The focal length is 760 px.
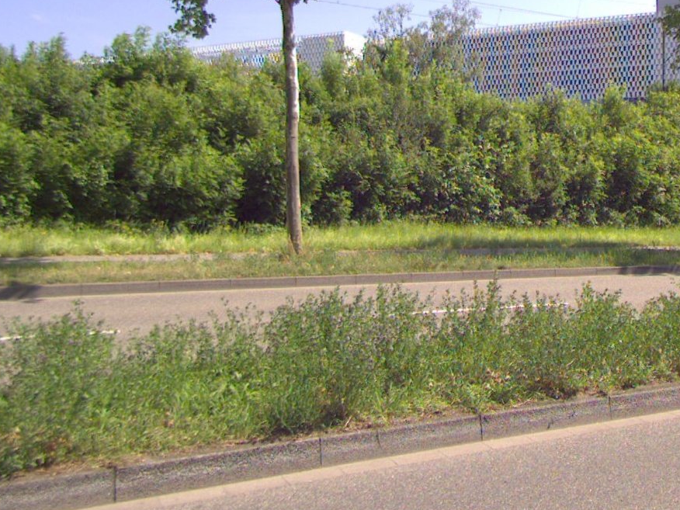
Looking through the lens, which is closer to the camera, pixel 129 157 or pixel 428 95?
pixel 129 157

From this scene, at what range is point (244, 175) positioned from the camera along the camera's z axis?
82.0ft

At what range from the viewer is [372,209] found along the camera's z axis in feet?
86.9

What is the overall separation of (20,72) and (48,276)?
52.7ft

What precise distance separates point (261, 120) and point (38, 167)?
6963 millimetres

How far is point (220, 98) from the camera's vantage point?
28.7m

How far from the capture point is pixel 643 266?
14905 millimetres

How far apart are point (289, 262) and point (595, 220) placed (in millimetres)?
18707

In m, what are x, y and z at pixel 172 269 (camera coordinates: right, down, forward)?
(-2.43, 0.18, 12.25)

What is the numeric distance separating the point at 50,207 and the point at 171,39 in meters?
9.99

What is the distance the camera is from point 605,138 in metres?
30.0

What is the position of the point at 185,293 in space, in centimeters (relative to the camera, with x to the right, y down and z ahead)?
(-202, 48, 1103)

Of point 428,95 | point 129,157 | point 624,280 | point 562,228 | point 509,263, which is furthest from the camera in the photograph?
point 428,95

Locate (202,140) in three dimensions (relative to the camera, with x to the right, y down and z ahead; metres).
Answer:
(-4.63, -3.84, 27.61)

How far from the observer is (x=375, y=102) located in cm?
3073

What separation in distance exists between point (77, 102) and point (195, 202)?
512 centimetres

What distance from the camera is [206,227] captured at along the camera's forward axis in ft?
78.1

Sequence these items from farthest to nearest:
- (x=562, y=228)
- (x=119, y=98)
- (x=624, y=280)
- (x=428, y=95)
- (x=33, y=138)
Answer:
(x=428, y=95)
(x=119, y=98)
(x=562, y=228)
(x=33, y=138)
(x=624, y=280)

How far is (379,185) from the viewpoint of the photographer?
2689 cm

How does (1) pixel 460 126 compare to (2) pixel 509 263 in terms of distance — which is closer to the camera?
(2) pixel 509 263

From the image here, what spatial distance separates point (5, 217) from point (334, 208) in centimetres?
908

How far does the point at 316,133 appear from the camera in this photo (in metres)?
29.5
